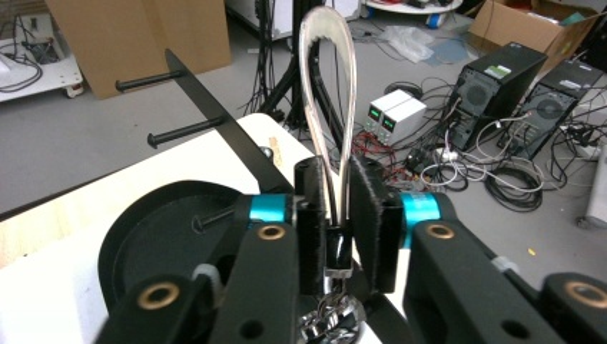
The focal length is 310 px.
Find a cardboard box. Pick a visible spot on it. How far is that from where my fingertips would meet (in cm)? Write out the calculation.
Where the fingertips would meet: pixel (327, 189), depth ≈ 11.2 cm
Cardboard box: pixel (129, 36), depth ≈ 145.0 cm
Ahead = object depth − fingertip depth = 145.0 − 11.2 = 133.8 cm
Right of the fingertips ≈ -82.4 cm
Down from the fingertips ≈ -64.0 cm
Total distance = √(ahead² + right² + down²) = √(133.8² + (-82.4)² + (-64.0)²) = 169.7 cm
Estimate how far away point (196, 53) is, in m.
1.686
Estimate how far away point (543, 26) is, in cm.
173.0
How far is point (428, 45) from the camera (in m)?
2.139
